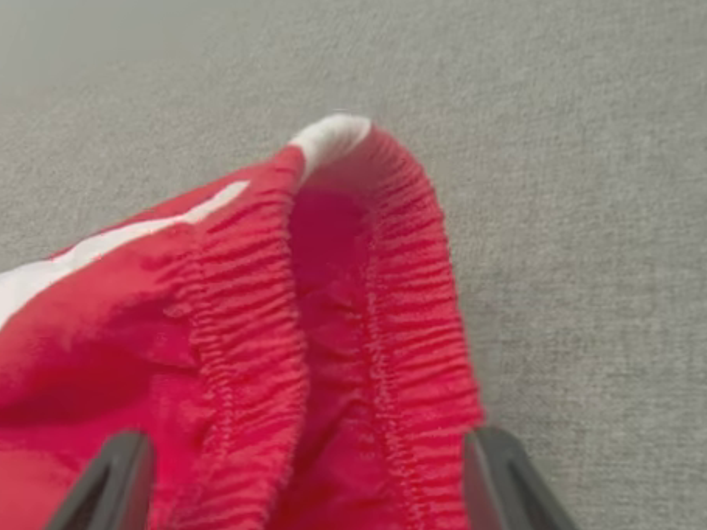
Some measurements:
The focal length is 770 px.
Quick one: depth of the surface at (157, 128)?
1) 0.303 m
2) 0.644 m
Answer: 1) 0.303 m
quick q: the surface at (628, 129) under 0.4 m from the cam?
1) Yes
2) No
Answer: 1) Yes
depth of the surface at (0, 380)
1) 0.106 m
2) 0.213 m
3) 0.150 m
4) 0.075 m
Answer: 3) 0.150 m
